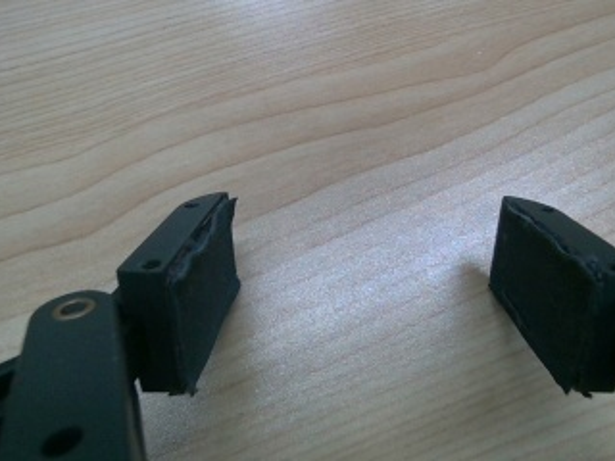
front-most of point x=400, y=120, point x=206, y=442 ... point x=206, y=442
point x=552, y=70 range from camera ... 13.7 centimeters
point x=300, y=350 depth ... 10.1 centimeters
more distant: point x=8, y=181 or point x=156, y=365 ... point x=8, y=181
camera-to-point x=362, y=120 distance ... 13.0 centimeters
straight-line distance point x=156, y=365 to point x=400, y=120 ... 9.9 centimeters
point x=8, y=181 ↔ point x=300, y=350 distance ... 9.7 centimeters
